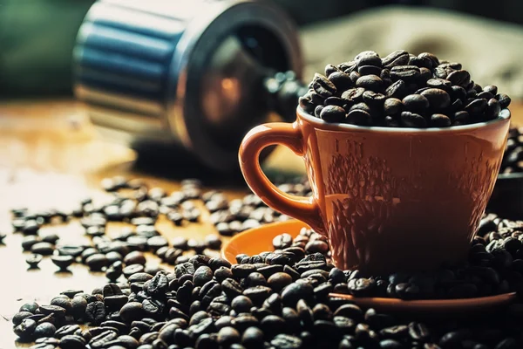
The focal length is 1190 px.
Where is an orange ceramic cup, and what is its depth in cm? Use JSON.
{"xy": [385, 188], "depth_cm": 43.9}
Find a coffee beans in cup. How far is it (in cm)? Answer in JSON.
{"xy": [400, 93], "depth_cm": 44.3}
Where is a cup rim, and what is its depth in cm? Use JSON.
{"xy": [399, 130], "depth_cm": 43.1}
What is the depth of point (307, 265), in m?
0.460
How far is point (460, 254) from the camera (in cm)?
45.5
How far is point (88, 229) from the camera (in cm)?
58.5
